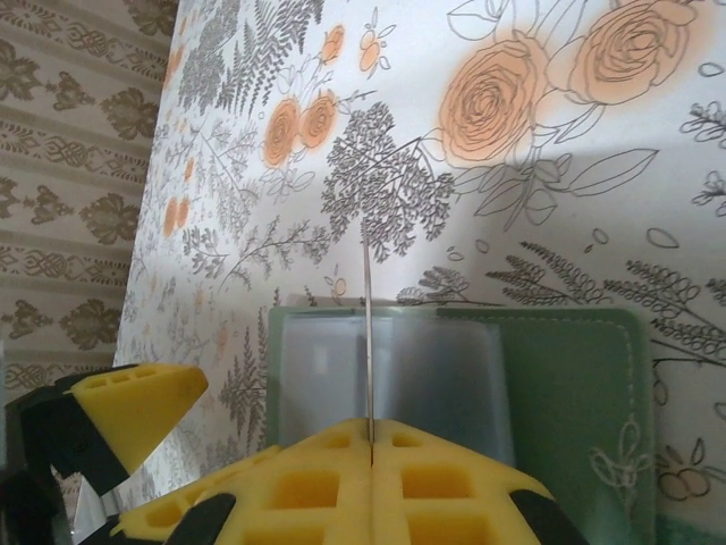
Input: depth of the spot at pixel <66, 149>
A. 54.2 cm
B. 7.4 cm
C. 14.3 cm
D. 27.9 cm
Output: A.
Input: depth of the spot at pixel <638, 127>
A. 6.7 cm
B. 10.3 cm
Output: B.
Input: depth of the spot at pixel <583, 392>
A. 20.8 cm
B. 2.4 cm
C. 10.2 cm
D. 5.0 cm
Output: C.
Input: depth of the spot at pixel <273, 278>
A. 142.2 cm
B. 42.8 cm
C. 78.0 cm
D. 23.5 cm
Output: D.
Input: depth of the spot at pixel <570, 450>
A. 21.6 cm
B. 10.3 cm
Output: B.
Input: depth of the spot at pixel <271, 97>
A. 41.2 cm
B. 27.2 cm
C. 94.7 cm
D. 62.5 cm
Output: B.
